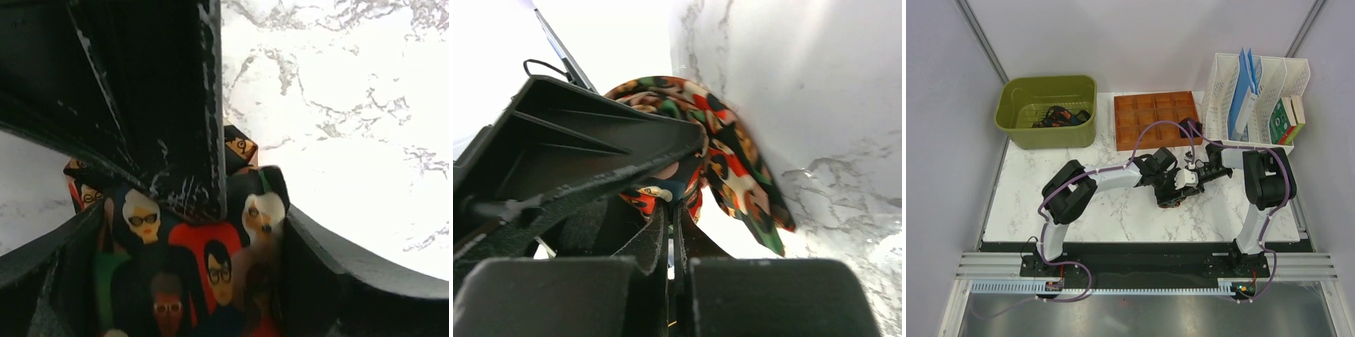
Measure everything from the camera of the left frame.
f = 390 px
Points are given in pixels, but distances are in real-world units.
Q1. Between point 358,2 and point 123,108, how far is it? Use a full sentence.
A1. In the real scene, point 123,108 and point 358,2 are separated by 12.0 cm, point to point.

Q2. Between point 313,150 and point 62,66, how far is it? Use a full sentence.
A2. In the real scene, point 62,66 and point 313,150 are separated by 11.6 cm, point to point.

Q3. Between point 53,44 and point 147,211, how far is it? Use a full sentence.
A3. In the real scene, point 147,211 and point 53,44 are separated by 5.8 cm, point to point.

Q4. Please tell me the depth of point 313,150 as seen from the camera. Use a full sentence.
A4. In this image, the depth of point 313,150 is roughly 16.9 cm.

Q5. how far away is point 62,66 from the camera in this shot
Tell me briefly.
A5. Judging by eye, point 62,66 is 8.1 cm from the camera.

